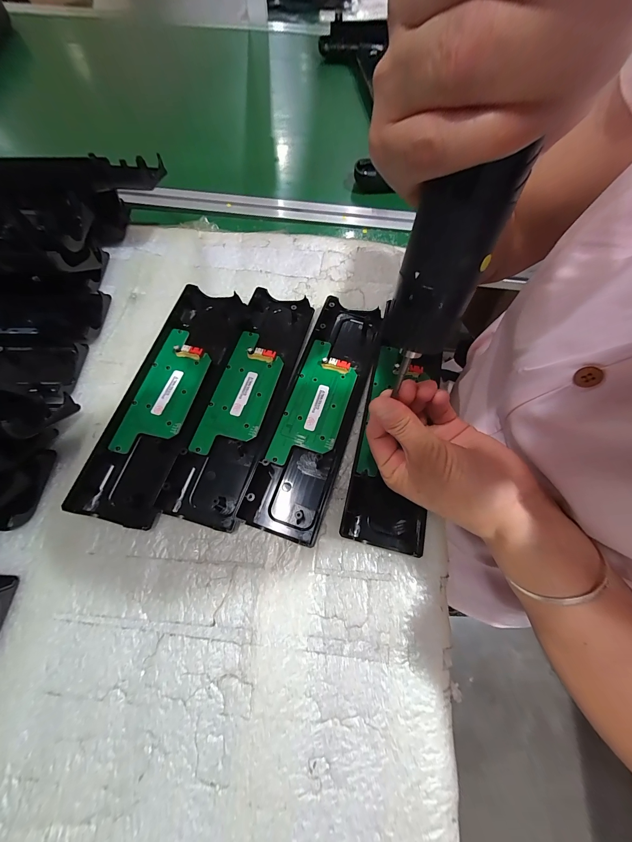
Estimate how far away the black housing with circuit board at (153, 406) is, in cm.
28.5
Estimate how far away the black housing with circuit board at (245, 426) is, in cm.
28.5
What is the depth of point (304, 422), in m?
0.273
